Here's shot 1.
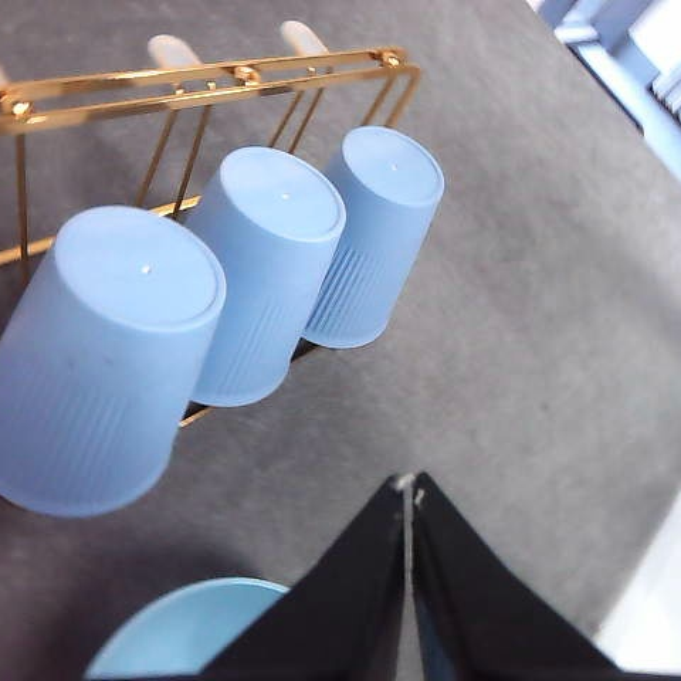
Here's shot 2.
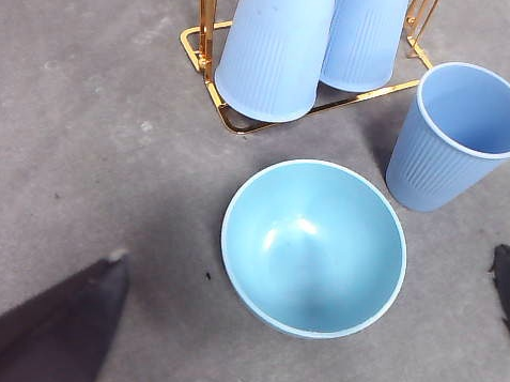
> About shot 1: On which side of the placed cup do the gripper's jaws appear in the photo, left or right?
right
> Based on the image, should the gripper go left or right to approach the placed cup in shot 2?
right
